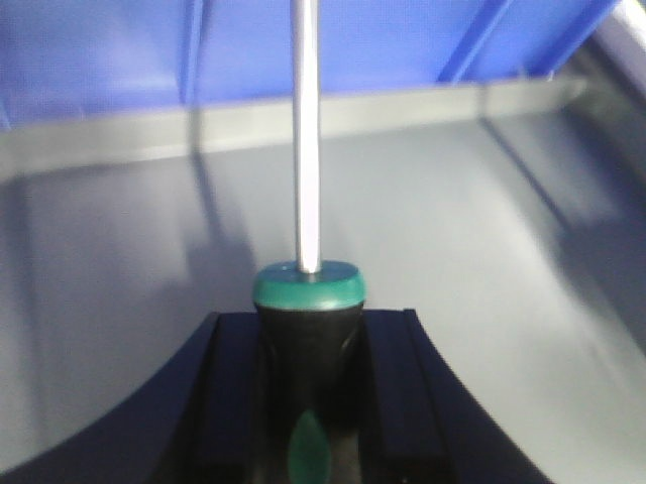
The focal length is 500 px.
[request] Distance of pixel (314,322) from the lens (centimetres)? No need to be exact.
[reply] 10 centimetres.
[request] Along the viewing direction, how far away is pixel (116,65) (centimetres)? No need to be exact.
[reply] 18 centimetres.
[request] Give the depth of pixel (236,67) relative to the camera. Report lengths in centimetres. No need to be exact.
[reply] 20 centimetres.
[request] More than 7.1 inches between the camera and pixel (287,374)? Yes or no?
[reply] No.
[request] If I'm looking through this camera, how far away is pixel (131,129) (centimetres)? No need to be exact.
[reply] 20 centimetres.
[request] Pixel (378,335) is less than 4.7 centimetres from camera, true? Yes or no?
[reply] No.
